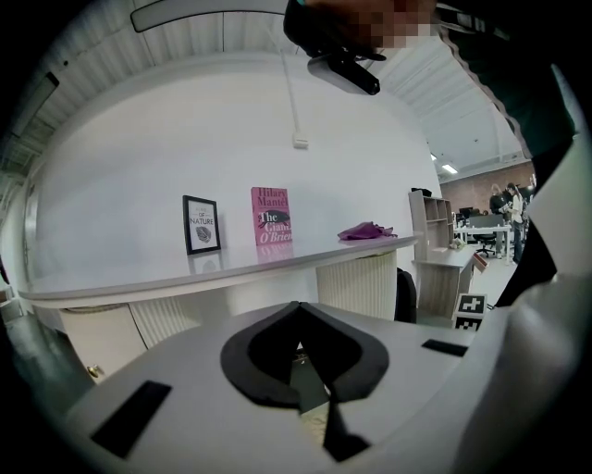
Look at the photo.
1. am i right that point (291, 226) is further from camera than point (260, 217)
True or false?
True
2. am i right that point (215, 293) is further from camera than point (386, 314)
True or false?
True
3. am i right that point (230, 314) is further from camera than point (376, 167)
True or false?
False
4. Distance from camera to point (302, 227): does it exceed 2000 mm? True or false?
False
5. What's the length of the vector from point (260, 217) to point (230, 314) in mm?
About 499 mm
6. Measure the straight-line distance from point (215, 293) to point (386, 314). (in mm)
About 695 mm
